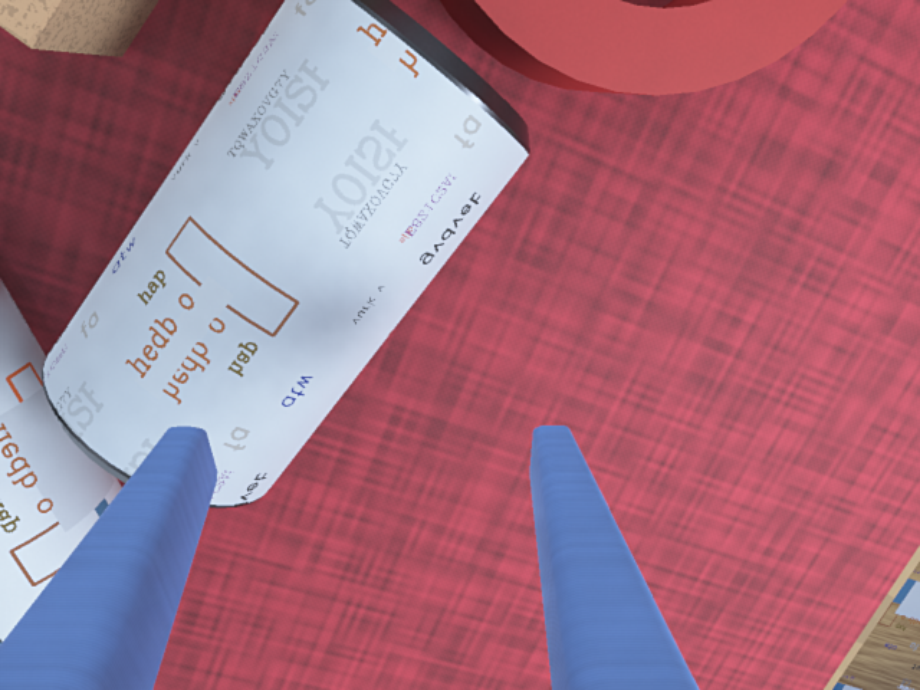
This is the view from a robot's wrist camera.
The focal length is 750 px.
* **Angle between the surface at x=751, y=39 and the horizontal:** 0 deg
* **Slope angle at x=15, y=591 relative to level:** 14 deg
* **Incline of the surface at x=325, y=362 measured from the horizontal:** 38 deg
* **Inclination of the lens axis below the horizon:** 69 deg
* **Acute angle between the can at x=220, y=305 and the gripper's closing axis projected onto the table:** 52 deg
